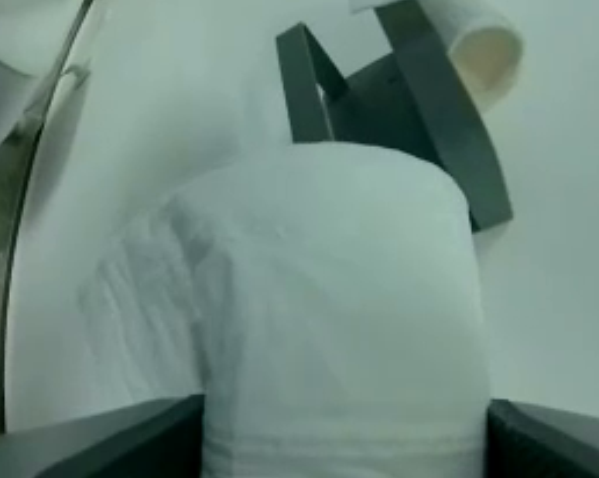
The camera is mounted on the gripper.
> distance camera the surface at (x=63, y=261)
~50.6 cm
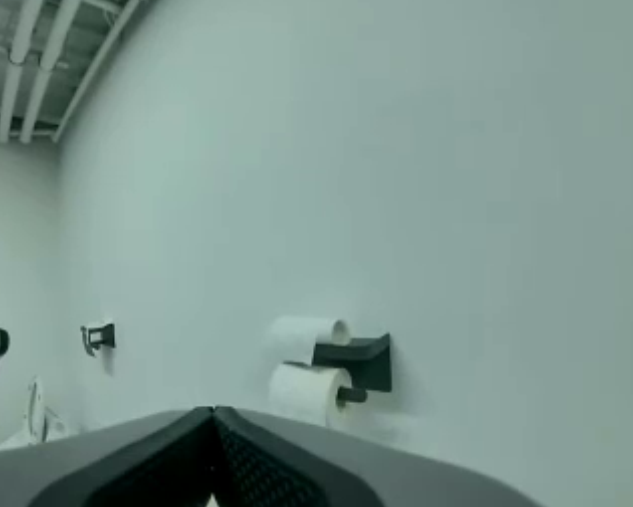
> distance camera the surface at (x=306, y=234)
~58.8 cm
